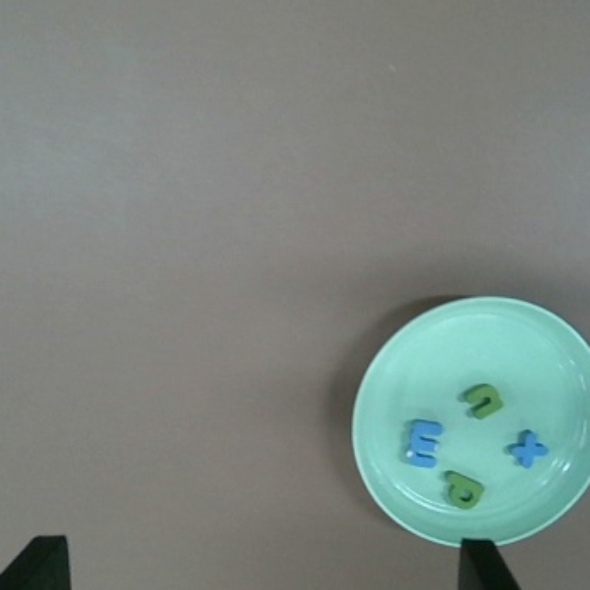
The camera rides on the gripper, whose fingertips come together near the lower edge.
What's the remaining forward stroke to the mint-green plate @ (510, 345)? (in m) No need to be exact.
0.36 m

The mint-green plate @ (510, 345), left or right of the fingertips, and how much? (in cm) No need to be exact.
17 cm to the right

